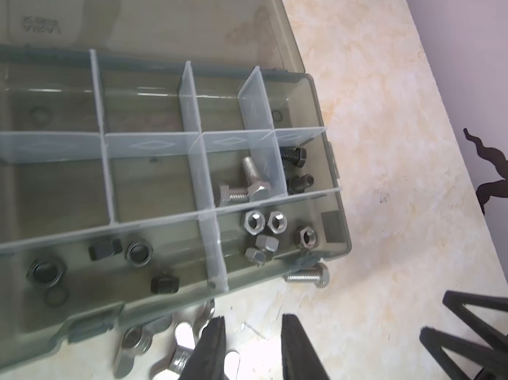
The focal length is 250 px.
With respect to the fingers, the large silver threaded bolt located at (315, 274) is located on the right.
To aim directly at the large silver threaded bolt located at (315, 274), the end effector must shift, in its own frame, down.
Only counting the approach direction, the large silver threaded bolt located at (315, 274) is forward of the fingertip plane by 0.149 metres.
